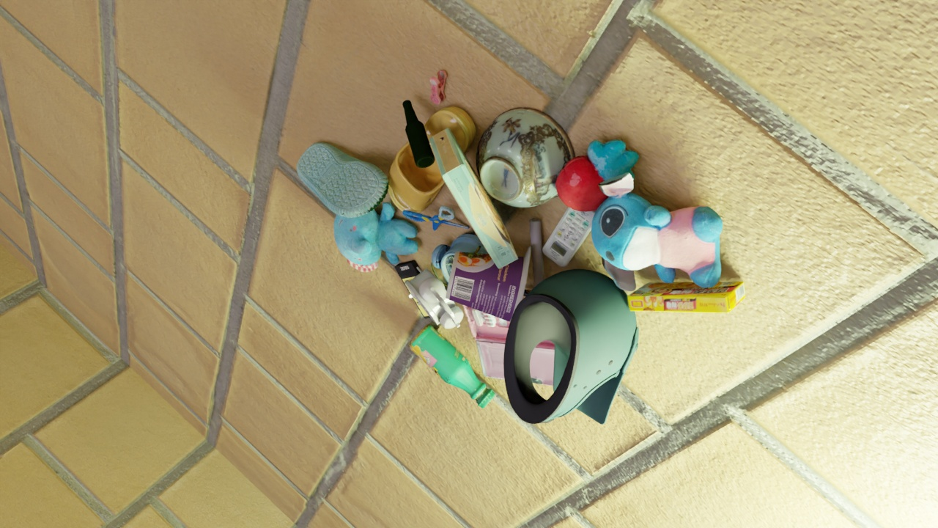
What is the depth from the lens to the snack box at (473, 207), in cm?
106.3
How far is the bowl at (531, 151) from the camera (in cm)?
103.4
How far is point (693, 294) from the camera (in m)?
0.983
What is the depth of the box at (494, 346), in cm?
128.4
